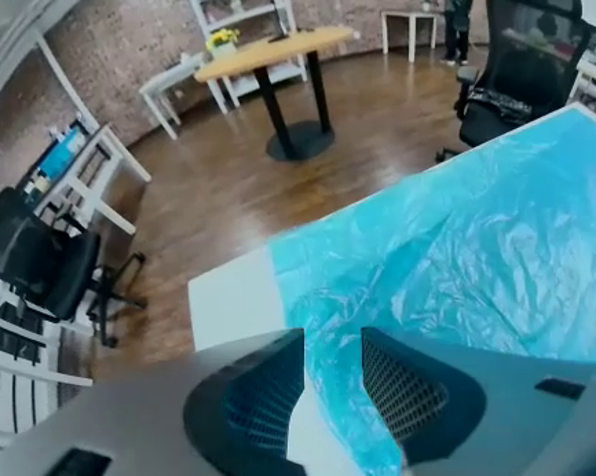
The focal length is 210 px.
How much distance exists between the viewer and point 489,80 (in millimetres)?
591

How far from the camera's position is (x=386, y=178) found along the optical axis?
116.3 cm

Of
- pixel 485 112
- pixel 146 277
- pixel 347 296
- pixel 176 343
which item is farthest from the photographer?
pixel 146 277

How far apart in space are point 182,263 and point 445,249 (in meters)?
1.416

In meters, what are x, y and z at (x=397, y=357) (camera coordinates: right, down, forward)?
(0.041, 0.053, 0.077)

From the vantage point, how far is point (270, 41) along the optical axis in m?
1.002

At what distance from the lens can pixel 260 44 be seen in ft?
3.404

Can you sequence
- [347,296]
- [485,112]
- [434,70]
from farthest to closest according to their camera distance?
[434,70], [485,112], [347,296]

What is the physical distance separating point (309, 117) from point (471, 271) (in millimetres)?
2036

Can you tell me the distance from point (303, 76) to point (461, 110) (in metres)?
2.314

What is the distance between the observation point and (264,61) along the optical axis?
73.4cm

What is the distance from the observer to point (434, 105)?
1.456 m

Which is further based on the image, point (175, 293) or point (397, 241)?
point (175, 293)

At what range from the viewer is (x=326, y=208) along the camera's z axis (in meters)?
1.170

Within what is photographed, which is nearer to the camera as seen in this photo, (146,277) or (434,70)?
(146,277)

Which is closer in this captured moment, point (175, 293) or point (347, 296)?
point (347, 296)

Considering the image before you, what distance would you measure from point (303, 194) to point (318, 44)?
82.2cm

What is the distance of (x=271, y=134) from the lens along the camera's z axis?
1.750 m

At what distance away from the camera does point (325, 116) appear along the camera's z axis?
4.711ft

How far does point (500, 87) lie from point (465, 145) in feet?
1.998

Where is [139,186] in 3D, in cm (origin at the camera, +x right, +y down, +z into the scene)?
(-173.6, -52.5, 198.7)

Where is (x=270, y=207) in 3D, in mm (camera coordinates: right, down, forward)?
(-173, -192, 1289)

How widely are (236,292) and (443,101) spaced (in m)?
2.381
